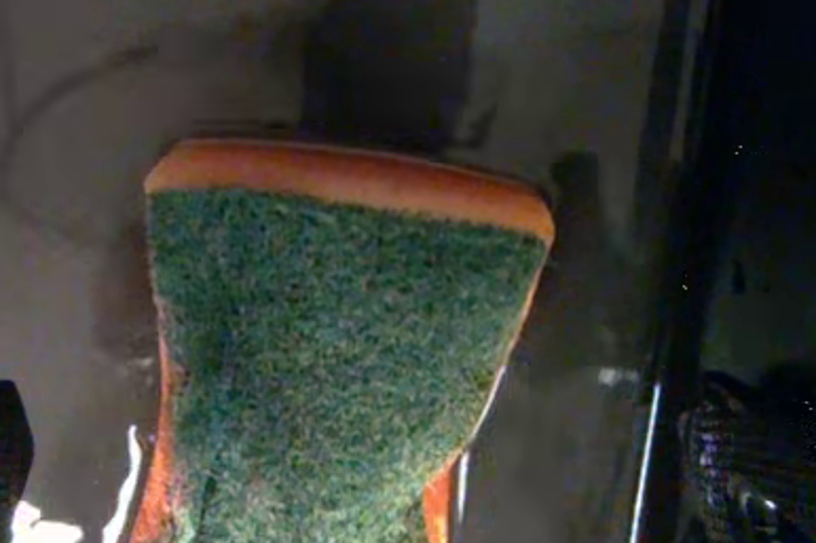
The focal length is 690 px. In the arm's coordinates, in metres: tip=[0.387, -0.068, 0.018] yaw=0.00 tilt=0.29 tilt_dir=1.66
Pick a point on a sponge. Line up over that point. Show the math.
Sponge: at (345, 258)
Going straight down, the gripper lands at: (356, 414)
Offset right in the image ≈ -0.001 m
Offset up in the image ≈ 0.023 m
Image right, in the arm's axes = (cos(yaw), sin(yaw)) = (cos(0.00), sin(0.00)) = (1.000, 0.000)
Image up, in the arm's axes = (-sin(yaw), cos(yaw)) = (0.000, 1.000)
Move = offset right × image right + offset up × image up = -0.001 × (1.000, 0.000) + 0.023 × (0.000, 1.000) = (-0.001, 0.023) m
Goal = tip + move = (0.387, -0.068) + (-0.001, 0.023) = (0.386, -0.045) m
Length of the move = √((-0.001)² + 0.023²) = 0.023 m
Lined up already (within 0.02 m)? 0.023 ≥ 0.02, so no
